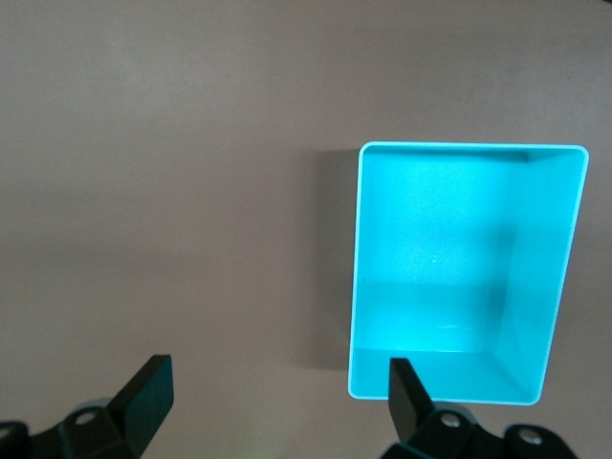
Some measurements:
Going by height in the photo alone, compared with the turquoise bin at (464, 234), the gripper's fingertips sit lower.
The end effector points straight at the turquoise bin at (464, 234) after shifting 9in to the right and 1in up.
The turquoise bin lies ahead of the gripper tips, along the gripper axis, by 14in.
